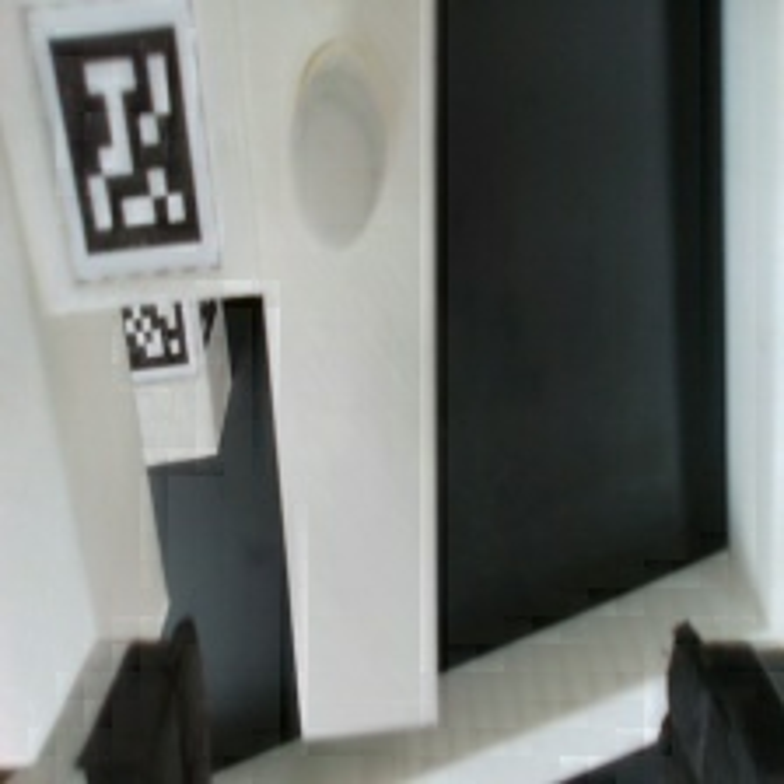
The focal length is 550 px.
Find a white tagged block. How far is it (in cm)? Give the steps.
Pixel: (117, 78)
Opposite edges: (59, 145), (201, 128)
Span in pixels = √((201 − 59)² + (145 − 128)²) = 143 px
True span ≈ 2.3 cm
Depth = focal length × true span ÷ span in pixels = 550 × 2.3 ÷ 143 = 8.8 cm
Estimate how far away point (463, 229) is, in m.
0.200
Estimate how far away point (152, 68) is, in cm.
8.8
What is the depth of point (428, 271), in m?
0.097
